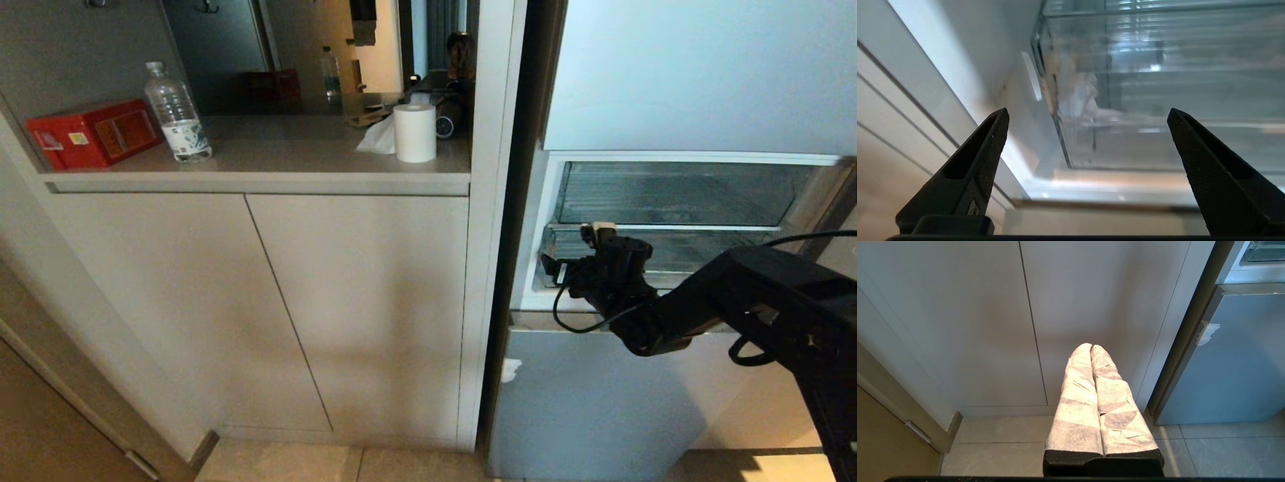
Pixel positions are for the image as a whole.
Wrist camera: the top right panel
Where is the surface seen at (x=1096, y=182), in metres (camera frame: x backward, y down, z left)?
(-0.229, 0.065, -0.026)

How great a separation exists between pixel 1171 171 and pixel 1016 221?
7.04 inches

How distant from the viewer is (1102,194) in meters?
0.240

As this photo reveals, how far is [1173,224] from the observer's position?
23.5 cm

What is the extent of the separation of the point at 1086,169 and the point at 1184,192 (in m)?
0.103

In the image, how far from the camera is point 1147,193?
23.1cm

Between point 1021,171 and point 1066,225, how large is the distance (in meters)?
0.081

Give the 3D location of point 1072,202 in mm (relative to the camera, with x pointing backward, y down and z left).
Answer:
(-256, 96, 0)

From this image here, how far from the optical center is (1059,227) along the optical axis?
9.57 inches

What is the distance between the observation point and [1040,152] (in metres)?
0.232

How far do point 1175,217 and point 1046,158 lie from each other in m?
0.155

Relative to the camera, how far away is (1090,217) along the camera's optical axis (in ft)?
0.809

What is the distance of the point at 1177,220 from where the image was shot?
237mm

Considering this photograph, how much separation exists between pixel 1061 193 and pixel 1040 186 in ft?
0.083

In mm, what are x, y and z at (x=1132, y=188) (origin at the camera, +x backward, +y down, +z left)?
(-228, 71, -63)

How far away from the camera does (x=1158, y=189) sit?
0.740 feet

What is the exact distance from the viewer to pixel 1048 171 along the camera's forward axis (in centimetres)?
23.2

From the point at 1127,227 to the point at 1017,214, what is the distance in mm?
126
